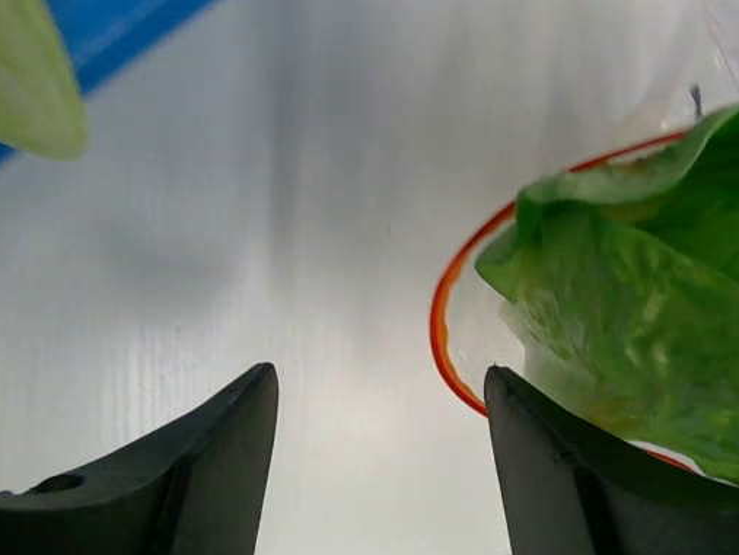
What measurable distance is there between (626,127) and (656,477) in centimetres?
34.7

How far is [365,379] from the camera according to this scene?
29.5 centimetres

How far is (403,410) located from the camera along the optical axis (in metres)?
0.310

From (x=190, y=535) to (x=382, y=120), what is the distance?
23.2cm

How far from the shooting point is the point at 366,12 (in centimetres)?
27.0

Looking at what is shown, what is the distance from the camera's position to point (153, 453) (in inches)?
3.42

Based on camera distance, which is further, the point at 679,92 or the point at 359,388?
the point at 679,92

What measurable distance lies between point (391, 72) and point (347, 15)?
32 millimetres

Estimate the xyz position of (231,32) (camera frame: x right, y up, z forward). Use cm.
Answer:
(-5.7, 10.1, 24.1)

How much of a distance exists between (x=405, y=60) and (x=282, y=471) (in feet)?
0.694

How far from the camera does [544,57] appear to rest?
32.8 cm

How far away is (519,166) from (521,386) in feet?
0.760

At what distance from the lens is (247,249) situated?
0.838ft

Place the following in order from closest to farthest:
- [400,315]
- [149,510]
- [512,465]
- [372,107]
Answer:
[149,510]
[512,465]
[372,107]
[400,315]

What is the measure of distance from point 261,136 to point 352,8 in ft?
0.245

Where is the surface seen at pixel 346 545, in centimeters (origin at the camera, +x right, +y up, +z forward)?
(-1.3, -14.6, 30.2)

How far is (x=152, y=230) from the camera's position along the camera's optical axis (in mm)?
235

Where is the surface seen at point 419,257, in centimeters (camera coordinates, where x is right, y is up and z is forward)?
(2.6, 1.1, 30.2)

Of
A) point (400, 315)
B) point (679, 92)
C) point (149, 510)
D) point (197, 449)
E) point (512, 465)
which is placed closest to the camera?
point (149, 510)

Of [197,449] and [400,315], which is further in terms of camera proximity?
[400,315]

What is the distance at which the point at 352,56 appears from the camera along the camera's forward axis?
269 mm

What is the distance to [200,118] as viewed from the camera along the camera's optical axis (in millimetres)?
239

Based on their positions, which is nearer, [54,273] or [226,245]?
[54,273]
